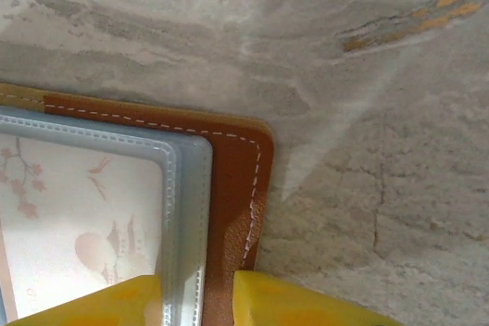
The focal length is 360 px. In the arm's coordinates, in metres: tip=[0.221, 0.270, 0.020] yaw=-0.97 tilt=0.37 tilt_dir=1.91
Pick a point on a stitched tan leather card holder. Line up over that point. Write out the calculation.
Stitched tan leather card holder: at (241, 173)
Going straight down, the gripper lands at: (198, 289)
Error right in the picture ≈ 0.010 m
Error up in the picture ≈ 0.033 m
Picture right, in the arm's axes = (cos(yaw), sin(yaw)) = (cos(-0.97), sin(-0.97)) = (0.565, -0.825)
Picture up, in the arm's axes = (-sin(yaw), cos(yaw)) = (0.825, 0.565)
Move = error right · picture right + error up · picture up = 0.010 · (0.565, -0.825) + 0.033 · (0.825, 0.565) = (0.033, 0.010) m
Target = tip + move = (0.221, 0.270) + (0.033, 0.010) = (0.254, 0.280) m
Length of the move = √(0.033² + 0.010²) = 0.034 m
Lined up before the move (within 0.02 m)? 0.034 ≥ 0.02, so no
